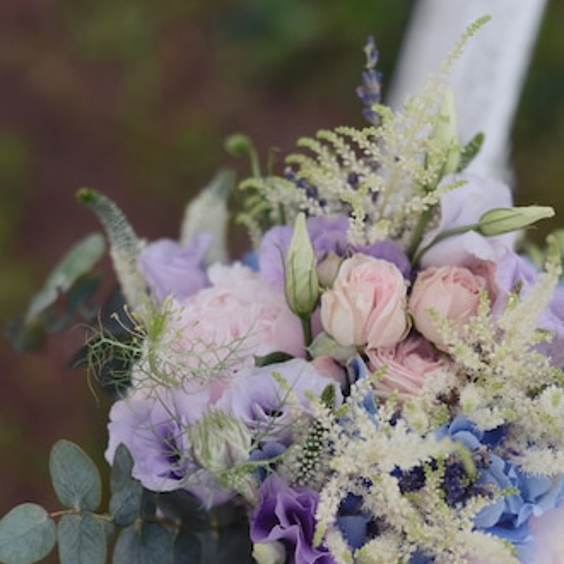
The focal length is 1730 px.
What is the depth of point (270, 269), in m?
0.80
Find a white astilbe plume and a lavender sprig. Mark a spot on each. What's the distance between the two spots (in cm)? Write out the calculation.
White astilbe plume: pixel (370, 170), depth ≈ 78.8 cm
Lavender sprig: pixel (371, 82), depth ≈ 80.9 cm
Offset in the image plane ≈ 4.5 cm
Depth offset = 80.9 - 78.8 = 2.1 cm
Straight-line distance = √(offset in the image plane² + depth offset²) = √(4.5² + 2.1²) = 5.0 cm
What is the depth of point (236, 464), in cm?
74.8
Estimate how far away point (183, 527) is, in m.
0.82
